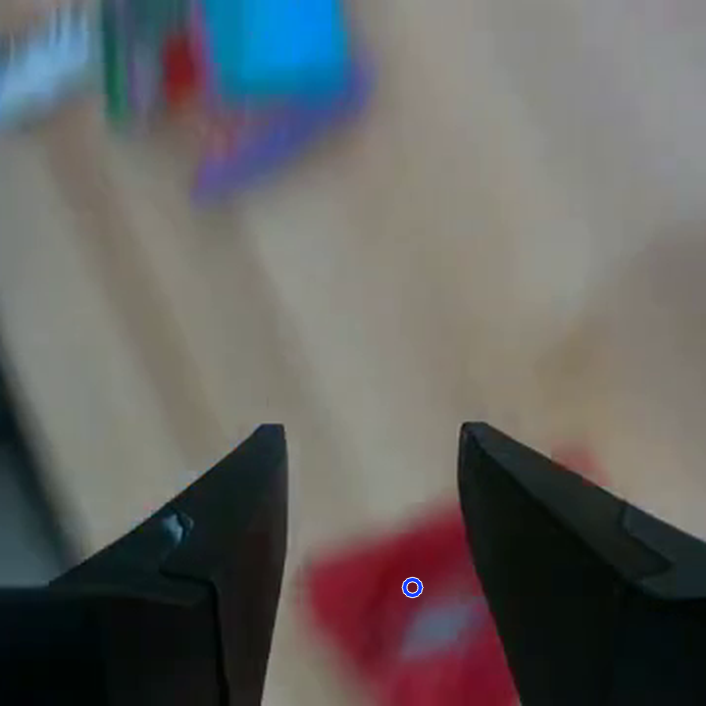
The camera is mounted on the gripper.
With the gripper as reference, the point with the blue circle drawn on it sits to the right.
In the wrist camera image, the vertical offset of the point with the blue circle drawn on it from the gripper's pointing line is 9 cm down.
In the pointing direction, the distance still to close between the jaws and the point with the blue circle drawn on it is 7 cm.
